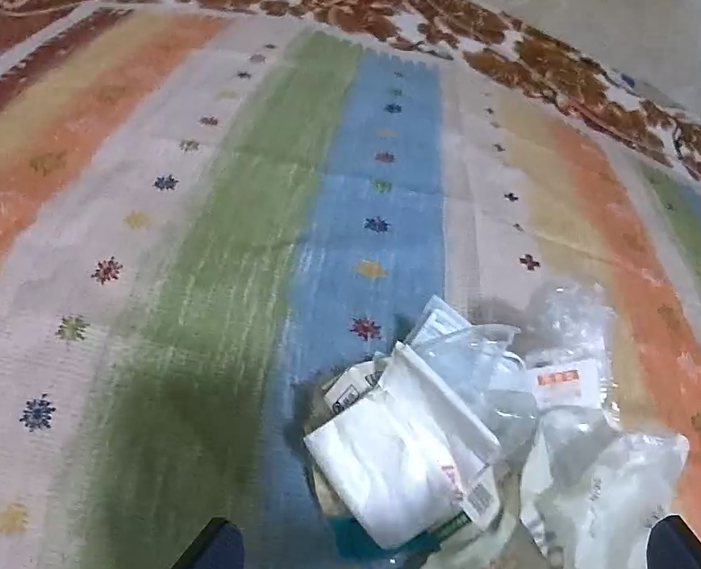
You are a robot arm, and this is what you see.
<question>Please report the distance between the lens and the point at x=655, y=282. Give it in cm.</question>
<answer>Looks like 50.5cm.</answer>
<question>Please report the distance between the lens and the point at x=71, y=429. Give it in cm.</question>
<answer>It's about 23.6cm away.</answer>
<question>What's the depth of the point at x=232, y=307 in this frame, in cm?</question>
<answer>Maybe 32.5cm.</answer>
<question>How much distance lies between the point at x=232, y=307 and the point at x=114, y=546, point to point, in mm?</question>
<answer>They're about 170mm apart.</answer>
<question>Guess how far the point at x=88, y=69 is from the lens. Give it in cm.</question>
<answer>That's 53.4cm.</answer>
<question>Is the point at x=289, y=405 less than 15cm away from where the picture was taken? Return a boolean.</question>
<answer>false</answer>
